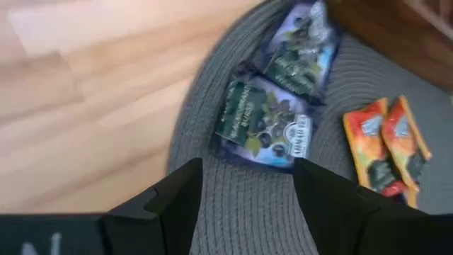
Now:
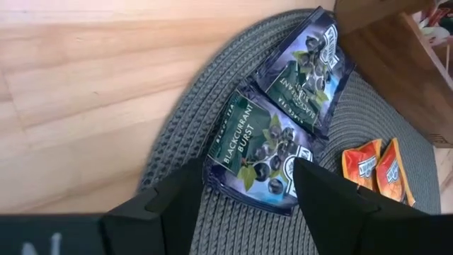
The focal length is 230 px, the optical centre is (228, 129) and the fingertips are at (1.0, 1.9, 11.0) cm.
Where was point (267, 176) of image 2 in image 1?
[270, 143]
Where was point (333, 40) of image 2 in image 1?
[320, 15]
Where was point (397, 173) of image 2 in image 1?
[407, 129]
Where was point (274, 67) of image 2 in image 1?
[268, 49]
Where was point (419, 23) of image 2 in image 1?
out of view
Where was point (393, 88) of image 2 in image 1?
[392, 47]
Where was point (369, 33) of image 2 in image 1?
[357, 0]
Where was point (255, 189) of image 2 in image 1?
[262, 155]
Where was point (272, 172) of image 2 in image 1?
[274, 139]
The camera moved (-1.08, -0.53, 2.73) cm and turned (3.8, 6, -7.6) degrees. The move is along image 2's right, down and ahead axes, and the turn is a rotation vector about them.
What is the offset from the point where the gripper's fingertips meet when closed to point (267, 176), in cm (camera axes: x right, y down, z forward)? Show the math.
Same point in image 1: (270, 143)
Lens distortion: small
Corrected for the turn = (270, 143) rotated by (-3.8, -6, 7.6) degrees = (243, 162)
Shift in x = 243 − 267 = -24 px
Pixels from centre = 243 − 228 = 15 px
Depth = (focal length × move right − pixels from centre × move ahead) ÷ shift = (230 × (-1.08) − 15 × 2.73) ÷ (-24) = (-248.4 − 40.95) ÷ (-24) = -289.35 ÷ (-24) = 12.1 cm
Right of the camera = (x − centre x) × depth ÷ focal length = (267 − 228) × 12.1 ÷ 230 = 2.1 cm
Down from the camera = (y − centre y) × depth ÷ focal length = (176 − 129) × 12.1 ÷ 230 = 2.5 cm
From the fingertips = (right, down, depth) − fingertips = (2.1, 2.5, 12.1) − (1.0, 1.9, 11.0) = (1.1, 0.6, 1.1) cm
Between the fingers? maybe
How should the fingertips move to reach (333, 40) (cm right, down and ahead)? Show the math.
Same point in image 1: (320, 15)
Lens distortion: small
Corrected for the turn = (320, 15) rotated by (-3.8, -6, 7.6) degrees = (303, 48)
Shift in x = 303 − 333 = -30 px
Pixels from centre = 303 − 228 = 75 px
Depth = (focal length × move right − pixels from centre × move ahead) ÷ shift = (230 × (-1.08) − 75 × 2.73) ÷ (-30) = (-248.4 − 204.75) ÷ (-30) = -453.15 ÷ (-30) = 15.1 cm
Right of the camera = (x − centre x) × depth ÷ focal length = (333 − 228) × 15.1 ÷ 230 = 6.9 cm
Down from the camera = (y − centre y) × depth ÷ focal length = (40 − 129) × 15.1 ÷ 230 = -5.8 cm
From the fingertips = (right, down, depth) − fingertips = (6.9, -5.8, 15.1) − (1.0, 1.9, 11.0) = (5.9, -7.7, 4.1) cm
Between the fingers? no
